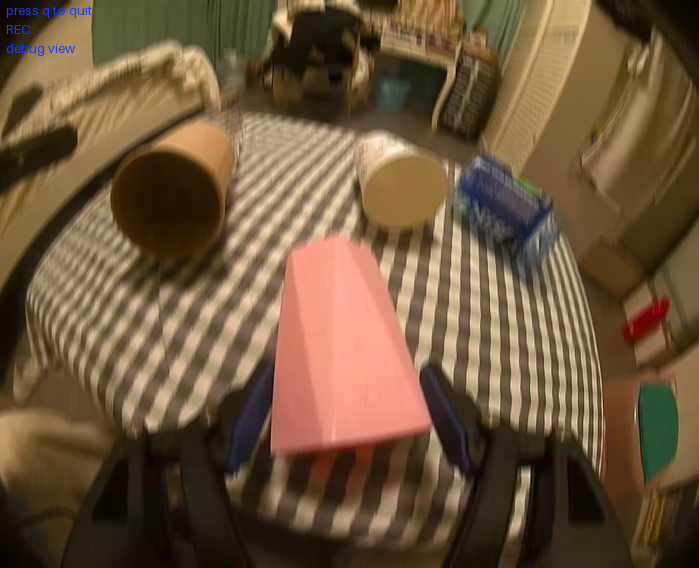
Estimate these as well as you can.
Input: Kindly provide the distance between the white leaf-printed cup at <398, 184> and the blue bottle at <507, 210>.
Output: 10.6 centimeters or so.
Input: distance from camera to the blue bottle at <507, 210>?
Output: About 20.3 centimeters from the camera.
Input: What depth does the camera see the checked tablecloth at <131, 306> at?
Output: Approximately 13.8 centimeters.
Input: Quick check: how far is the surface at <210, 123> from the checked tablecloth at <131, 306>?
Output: Estimated: 15.5 centimeters.
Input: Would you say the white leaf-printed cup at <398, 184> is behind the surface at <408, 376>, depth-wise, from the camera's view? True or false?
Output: True.
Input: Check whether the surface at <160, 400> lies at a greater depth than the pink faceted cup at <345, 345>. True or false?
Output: True.
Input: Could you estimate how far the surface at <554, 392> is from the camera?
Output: It's 15.4 centimeters away.
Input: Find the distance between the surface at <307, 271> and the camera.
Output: 11.7 centimeters.
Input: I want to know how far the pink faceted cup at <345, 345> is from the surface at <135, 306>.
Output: approx 15.1 centimeters
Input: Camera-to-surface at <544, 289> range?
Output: About 21.7 centimeters from the camera.
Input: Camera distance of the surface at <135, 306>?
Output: 13.8 centimeters, roughly.
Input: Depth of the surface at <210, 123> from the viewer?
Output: 16.8 centimeters, roughly.
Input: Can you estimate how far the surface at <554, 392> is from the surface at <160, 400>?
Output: 26.8 centimeters
